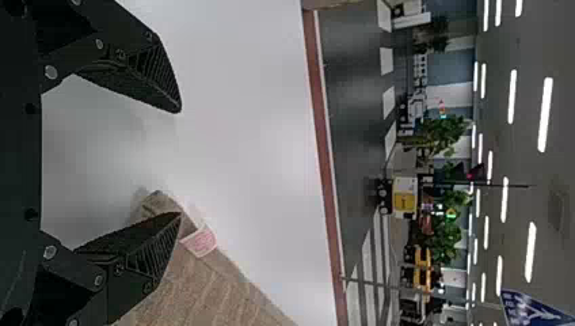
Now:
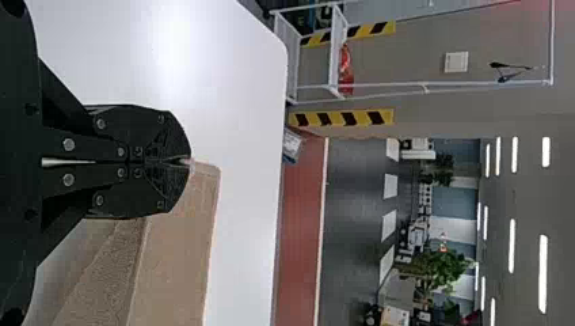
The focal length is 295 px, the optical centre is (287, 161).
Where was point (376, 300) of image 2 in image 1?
[385, 175]
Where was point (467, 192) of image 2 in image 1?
[462, 53]
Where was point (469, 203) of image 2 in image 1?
[465, 64]
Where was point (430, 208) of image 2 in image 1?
[426, 79]
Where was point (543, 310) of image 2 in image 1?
[542, 150]
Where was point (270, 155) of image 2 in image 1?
out of view
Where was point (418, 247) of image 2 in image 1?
[418, 119]
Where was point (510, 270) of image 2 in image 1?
[509, 121]
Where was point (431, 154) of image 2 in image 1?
[425, 16]
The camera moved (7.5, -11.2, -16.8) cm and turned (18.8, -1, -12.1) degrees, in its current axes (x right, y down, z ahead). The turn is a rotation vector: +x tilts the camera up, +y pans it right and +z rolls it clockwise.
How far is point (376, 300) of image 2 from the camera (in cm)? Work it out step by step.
Match in image 1: (385, 175)
Lens distortion: small
Without the rotation = (385, 175) rotated by (-18.8, 1, 12.1) degrees = (383, 301)
Shift in x = 383 − 376 = 7 px, too small to triangulate
Depth by eye ≈ 601.9 cm
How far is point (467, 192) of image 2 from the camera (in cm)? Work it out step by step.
Match in image 1: (462, 53)
Lens distortion: small
Without the rotation = (462, 53) rotated by (-18.8, 1, 12.1) degrees = (470, 191)
Shift in x = 470 − 467 = 3 px, too small to triangulate
Depth by eye ≈ 1339.0 cm
